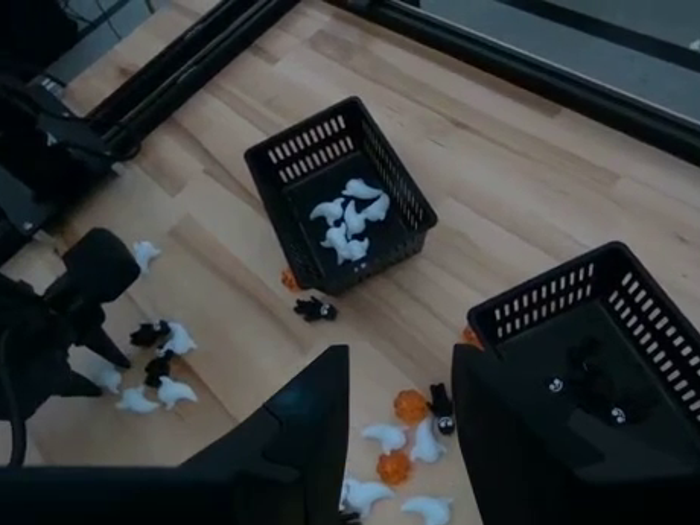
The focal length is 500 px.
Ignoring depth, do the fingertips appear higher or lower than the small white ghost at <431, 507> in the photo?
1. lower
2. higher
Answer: 2
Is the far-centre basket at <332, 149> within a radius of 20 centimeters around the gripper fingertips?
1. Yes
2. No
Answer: 2
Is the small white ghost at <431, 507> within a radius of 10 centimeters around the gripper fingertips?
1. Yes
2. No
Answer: 2
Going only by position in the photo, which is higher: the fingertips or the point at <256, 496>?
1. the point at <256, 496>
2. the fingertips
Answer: 2
